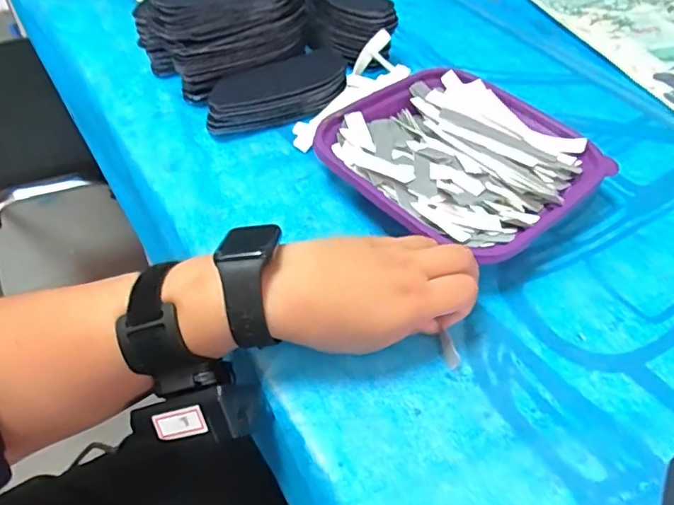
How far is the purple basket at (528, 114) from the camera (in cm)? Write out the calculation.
Opposite edges: (313, 146), (617, 171)
Physical size ≈ 24.9 cm
Size in the image = √((617 − 313)² + (171 − 146)²) = 305 px
Focal length ≈ 530 px
Depth = focal length × physical size ÷ size in the image = 530 × 24.9 ÷ 305 = 43.3 cm
